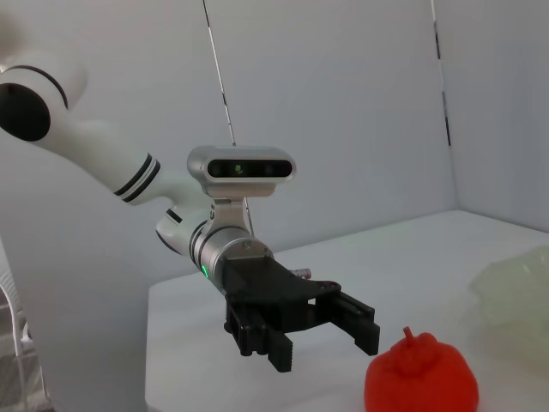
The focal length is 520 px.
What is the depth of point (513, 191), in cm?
84.4
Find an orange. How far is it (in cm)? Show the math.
Pixel: (419, 383)
Edge pixels: (367, 369), (470, 369)
Size in pixels = 470 − 367 = 103 px
True size ≈ 7.9 cm
Distance = focal length × true size / size in pixels = 520 × 7.9 / 103 = 39.9 cm
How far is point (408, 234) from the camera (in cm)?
90.6
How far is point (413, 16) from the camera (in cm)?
92.3
